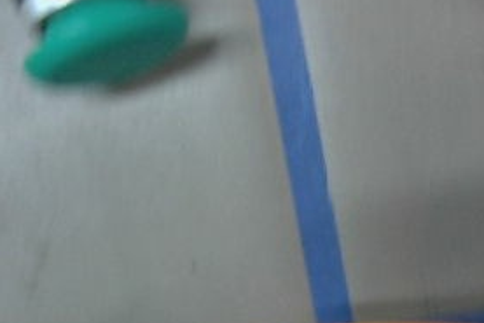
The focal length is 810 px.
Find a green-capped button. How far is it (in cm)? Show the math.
Location: (116, 35)
Edge pixels: (42, 38), (184, 38)
Span in pixels = 184 - 42 = 142 px
Real span ≈ 3.1 cm
Distance from the camera = focal length · real span / span in pixels = 810 · 3.1 / 142 = 17.7 cm
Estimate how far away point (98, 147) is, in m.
0.213
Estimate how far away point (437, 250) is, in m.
0.217
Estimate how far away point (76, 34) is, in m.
0.171
